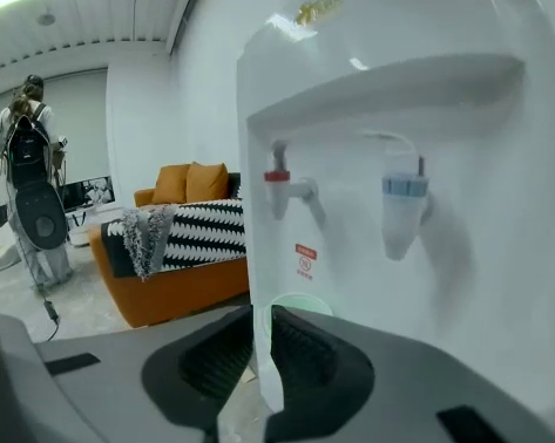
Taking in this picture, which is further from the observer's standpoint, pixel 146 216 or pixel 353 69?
pixel 146 216

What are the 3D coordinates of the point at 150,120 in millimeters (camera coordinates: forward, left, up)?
(1877, 1703, 1381)

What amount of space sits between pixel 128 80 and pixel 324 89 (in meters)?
3.068

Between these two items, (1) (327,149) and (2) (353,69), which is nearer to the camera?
(2) (353,69)

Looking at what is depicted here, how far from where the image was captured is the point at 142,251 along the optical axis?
420 mm

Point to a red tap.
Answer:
[288, 184]

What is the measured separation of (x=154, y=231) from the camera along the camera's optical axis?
448 millimetres

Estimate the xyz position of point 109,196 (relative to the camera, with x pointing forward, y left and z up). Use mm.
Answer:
(1901, 2359, 353)

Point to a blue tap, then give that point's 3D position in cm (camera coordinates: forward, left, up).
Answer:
(400, 198), at (8.2, -6.4, 1.2)

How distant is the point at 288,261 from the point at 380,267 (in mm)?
127

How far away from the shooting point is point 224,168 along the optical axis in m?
0.802

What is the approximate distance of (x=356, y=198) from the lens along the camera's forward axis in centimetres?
14.9

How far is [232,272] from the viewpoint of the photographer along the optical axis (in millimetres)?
644

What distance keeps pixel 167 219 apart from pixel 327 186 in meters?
0.492

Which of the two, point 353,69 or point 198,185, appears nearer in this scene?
point 353,69

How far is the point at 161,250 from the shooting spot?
1.499 ft

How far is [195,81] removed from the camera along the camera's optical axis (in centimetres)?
124.0

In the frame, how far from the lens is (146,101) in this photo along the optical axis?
1767 millimetres

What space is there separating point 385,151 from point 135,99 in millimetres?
2979

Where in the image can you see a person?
(0, 135)
